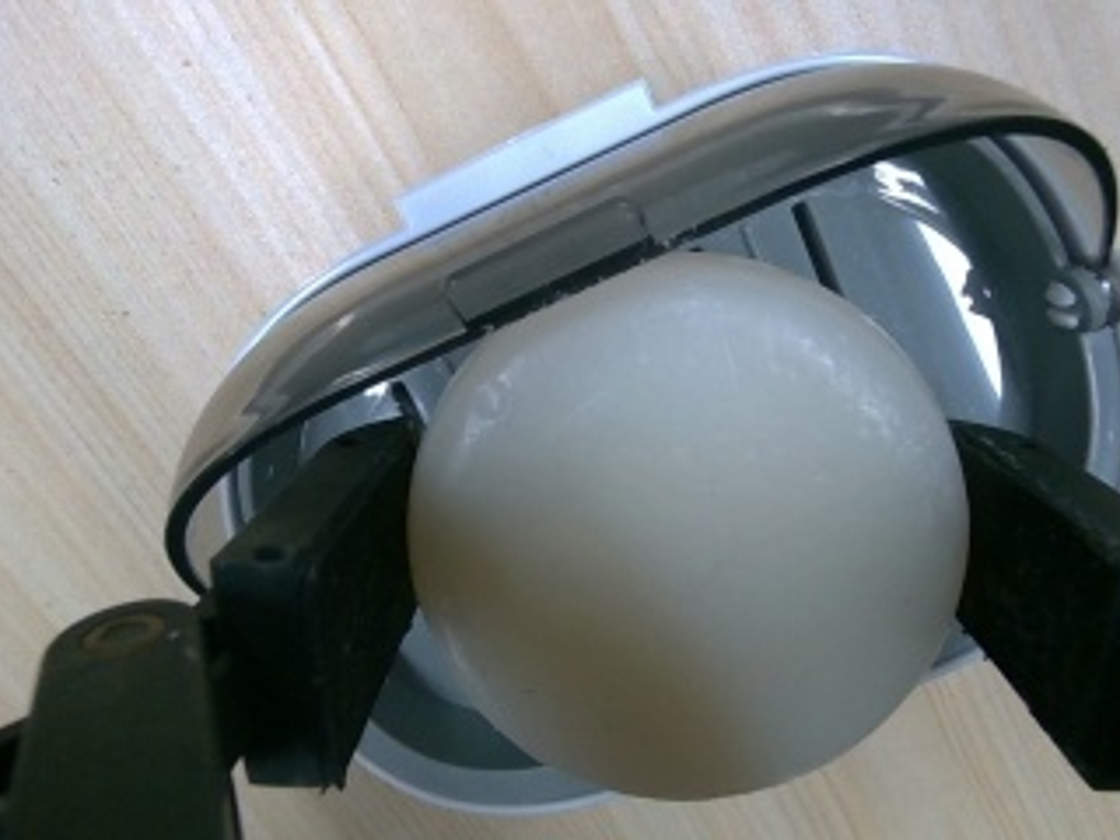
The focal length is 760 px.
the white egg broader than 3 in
Nope
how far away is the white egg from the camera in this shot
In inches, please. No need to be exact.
3
